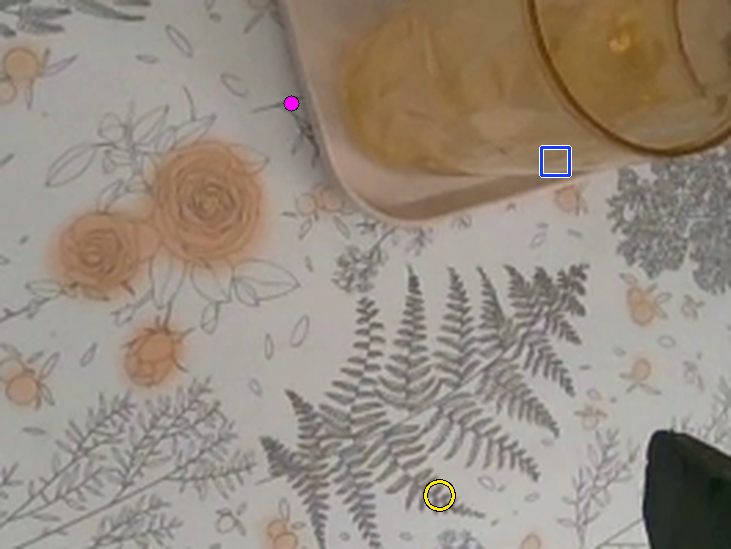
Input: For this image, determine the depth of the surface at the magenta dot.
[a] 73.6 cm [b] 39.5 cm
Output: [b]
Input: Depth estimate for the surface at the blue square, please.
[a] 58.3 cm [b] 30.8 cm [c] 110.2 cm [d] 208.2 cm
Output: [b]
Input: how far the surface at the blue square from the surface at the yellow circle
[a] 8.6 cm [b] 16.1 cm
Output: [b]
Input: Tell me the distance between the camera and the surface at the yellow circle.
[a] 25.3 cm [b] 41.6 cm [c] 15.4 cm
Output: [b]
